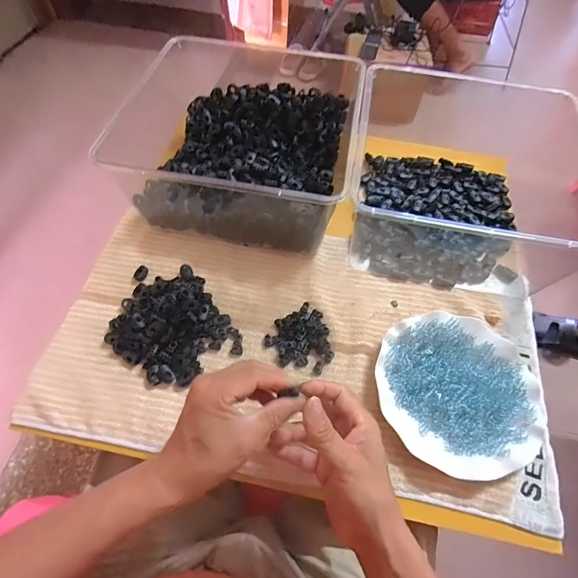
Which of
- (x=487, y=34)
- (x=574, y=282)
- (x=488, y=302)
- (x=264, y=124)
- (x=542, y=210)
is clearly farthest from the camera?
(x=487, y=34)

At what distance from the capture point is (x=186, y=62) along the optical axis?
163.1cm

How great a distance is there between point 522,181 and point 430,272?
124.7 centimetres

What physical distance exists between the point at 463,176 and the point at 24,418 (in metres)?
0.702

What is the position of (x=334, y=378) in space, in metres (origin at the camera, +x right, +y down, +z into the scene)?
(0.055, 0.108, 0.421)

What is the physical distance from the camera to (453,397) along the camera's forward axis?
0.394m

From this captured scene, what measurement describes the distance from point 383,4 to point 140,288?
6.405 feet

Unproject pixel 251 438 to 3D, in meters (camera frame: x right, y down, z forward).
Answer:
(-0.031, 0.123, 0.288)

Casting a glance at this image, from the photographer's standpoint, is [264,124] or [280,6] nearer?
[264,124]

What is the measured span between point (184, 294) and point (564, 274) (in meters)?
1.358

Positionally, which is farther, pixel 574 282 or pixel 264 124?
pixel 574 282

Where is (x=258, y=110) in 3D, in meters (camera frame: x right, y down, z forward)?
(-0.048, -0.279, 0.547)

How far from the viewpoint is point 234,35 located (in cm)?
169.5

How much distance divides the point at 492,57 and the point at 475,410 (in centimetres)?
209.0

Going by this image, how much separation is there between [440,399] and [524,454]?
3.79 inches

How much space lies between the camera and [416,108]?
1423mm

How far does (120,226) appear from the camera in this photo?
529 mm

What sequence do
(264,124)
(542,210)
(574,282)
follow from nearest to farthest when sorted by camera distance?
(264,124) < (574,282) < (542,210)

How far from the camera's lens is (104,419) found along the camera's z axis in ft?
1.294

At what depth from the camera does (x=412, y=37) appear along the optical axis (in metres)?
1.370

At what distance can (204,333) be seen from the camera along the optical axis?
0.436 metres

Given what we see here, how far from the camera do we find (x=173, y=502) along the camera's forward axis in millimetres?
276

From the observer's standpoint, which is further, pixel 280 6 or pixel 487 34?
pixel 487 34
